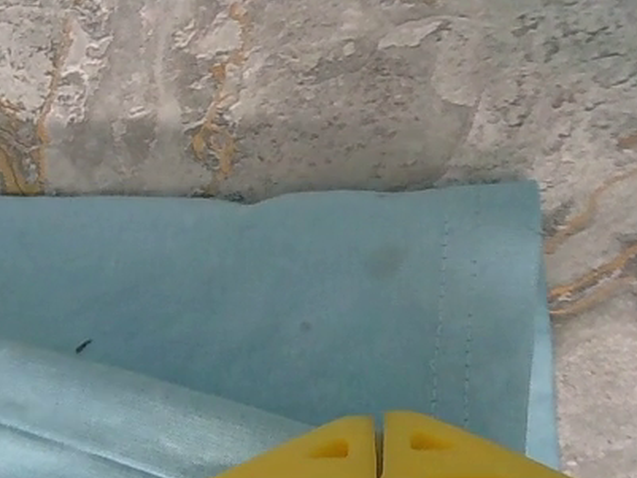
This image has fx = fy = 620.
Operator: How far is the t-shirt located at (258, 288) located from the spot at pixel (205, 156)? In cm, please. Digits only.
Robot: 3.5
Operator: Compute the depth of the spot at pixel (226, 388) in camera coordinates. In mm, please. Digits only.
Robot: 160
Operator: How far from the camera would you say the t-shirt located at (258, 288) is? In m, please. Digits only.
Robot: 0.156
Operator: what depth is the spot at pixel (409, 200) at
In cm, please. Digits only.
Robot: 14.4
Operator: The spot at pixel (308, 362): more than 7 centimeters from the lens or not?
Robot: Yes.
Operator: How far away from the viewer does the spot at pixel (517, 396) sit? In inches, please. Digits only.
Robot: 5.4
